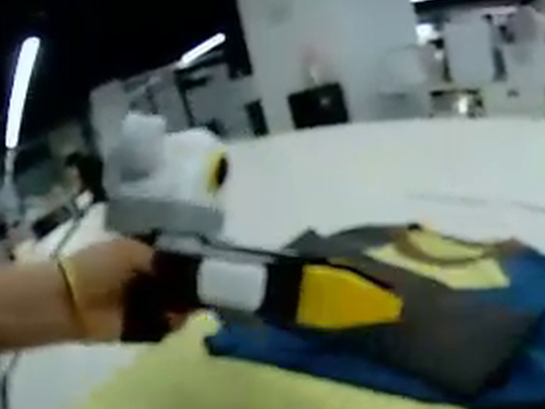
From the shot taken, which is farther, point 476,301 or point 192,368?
point 192,368

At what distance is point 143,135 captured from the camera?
0.24 metres

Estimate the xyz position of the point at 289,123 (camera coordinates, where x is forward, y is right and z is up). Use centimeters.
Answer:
(333.5, 10.8, 65.6)

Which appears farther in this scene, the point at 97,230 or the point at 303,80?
the point at 303,80

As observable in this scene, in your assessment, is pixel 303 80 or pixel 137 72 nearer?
pixel 303 80

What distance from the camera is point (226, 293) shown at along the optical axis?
0.699 feet

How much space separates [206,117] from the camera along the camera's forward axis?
622.7cm

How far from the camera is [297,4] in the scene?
292.9 centimetres

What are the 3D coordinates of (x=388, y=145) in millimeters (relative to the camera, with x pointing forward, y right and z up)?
(944, 259, 145)

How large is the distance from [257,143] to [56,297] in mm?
1452

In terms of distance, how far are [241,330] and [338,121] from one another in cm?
265.1

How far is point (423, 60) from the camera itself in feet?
8.35

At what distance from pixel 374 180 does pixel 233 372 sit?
462 millimetres

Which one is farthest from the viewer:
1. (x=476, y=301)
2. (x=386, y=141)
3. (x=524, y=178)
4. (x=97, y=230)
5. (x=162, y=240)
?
(x=97, y=230)

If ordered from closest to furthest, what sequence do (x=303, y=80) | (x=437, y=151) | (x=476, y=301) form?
(x=476, y=301) → (x=437, y=151) → (x=303, y=80)

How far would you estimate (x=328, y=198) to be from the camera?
0.66m

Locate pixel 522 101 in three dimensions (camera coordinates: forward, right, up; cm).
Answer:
(203.1, 133.8, 67.8)

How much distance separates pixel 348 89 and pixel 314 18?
0.62 m

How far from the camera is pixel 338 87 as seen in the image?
286.0 cm

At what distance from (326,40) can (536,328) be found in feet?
9.68

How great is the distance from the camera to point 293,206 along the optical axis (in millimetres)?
681

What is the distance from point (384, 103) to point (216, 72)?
355.3 cm

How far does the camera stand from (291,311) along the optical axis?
213mm
